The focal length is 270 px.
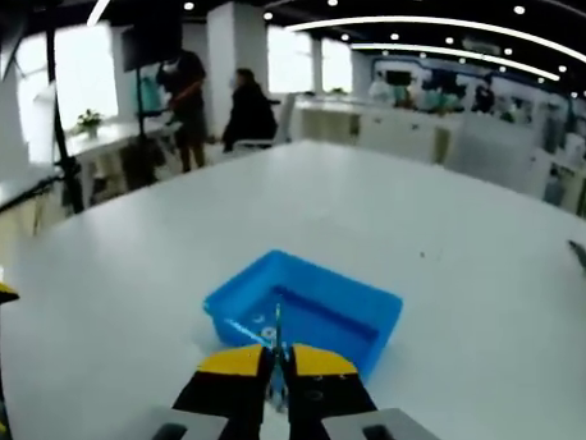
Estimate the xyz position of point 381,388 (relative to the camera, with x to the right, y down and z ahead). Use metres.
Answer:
(0.090, 0.166, 0.221)

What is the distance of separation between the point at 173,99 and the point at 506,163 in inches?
98.78

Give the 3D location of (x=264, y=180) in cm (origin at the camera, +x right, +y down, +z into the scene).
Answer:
(-7.6, -10.3, 71.0)

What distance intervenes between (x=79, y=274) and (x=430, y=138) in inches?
102.87

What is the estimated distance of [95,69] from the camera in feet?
8.924

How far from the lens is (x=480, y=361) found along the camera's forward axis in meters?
0.226

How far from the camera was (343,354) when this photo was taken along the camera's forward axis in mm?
258

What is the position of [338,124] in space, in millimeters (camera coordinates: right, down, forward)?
(651, -1330, 3611)

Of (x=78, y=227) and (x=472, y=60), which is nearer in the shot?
(x=78, y=227)

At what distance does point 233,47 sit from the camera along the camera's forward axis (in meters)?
3.122

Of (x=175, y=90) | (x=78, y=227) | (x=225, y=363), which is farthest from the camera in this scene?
(x=175, y=90)

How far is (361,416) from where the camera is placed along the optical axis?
56mm

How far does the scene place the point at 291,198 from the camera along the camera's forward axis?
60.7 centimetres

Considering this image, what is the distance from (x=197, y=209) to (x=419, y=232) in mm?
460

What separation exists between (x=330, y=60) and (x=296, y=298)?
617.9 centimetres

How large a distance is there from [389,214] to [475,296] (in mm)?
263

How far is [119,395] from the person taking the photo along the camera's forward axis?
0.622 feet

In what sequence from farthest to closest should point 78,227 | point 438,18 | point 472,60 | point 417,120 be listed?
point 472,60 → point 438,18 → point 417,120 → point 78,227

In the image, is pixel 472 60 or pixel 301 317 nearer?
pixel 301 317

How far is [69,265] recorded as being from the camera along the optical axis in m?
0.365

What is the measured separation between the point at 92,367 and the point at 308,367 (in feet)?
0.938

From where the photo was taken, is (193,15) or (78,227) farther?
(193,15)

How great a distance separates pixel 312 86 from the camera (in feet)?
17.971
